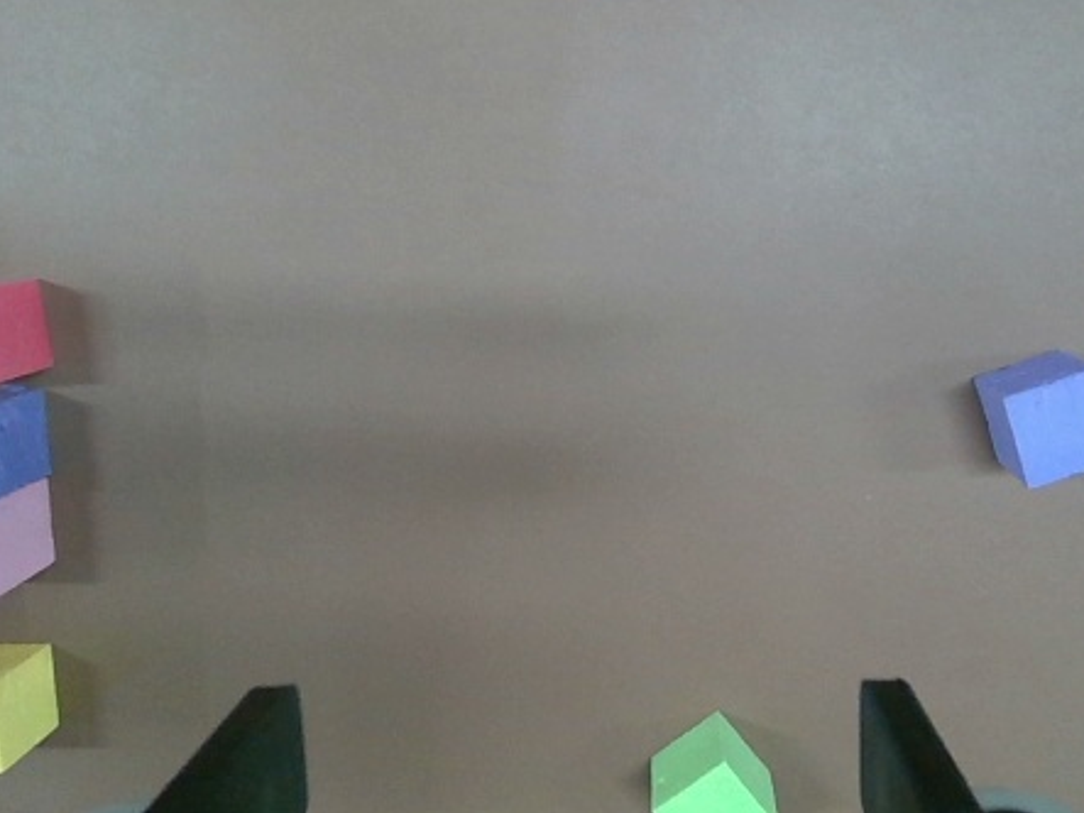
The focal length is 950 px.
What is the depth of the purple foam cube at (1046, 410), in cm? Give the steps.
Physical size ≈ 7.7 cm
Opposite edges: (1030, 357), (1067, 477)
Apparent size = √((1067 - 1030)² + (477 - 357)²) = 126 px
Distance from the camera = focal length · physical size / apparent size = 950 · 7.7 / 126 = 58.1 cm
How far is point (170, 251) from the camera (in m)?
0.618
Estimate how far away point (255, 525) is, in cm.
64.9
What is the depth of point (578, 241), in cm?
60.4
